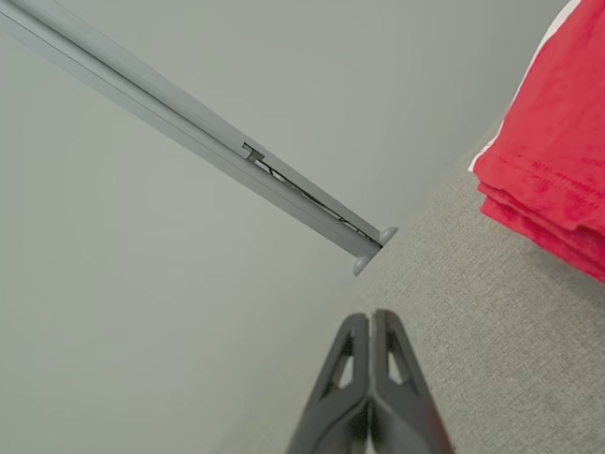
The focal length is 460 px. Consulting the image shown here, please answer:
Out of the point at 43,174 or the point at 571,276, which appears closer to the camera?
the point at 571,276

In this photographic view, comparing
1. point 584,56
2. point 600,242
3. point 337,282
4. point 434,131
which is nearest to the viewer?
point 600,242

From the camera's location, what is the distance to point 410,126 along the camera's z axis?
72.2 cm

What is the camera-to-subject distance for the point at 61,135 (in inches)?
29.18

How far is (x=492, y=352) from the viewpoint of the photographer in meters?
0.216

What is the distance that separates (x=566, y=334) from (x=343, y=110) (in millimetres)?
577

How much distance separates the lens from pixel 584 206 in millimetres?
149

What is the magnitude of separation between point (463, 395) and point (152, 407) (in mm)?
885

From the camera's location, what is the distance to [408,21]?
0.665 meters

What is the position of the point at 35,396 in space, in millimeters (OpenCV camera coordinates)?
(-528, 337, 941)

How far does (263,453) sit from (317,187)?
18.22 inches

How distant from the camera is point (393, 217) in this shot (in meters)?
0.782

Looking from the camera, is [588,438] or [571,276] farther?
[571,276]

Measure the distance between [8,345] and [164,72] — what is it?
587 millimetres

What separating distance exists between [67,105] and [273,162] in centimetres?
29.7

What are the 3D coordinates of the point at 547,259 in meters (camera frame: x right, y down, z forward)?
(0.124, 0.016, 0.221)

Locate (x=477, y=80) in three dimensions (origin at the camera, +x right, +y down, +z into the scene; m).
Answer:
(0.262, -0.220, 0.692)

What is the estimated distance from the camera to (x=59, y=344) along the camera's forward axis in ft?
2.923

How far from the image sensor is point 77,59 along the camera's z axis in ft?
2.298

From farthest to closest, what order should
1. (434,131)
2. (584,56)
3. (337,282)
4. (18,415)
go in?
(18,415), (337,282), (434,131), (584,56)

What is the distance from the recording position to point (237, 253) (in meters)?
0.814

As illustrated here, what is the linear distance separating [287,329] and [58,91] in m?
0.517

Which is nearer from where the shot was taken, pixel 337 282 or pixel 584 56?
pixel 584 56
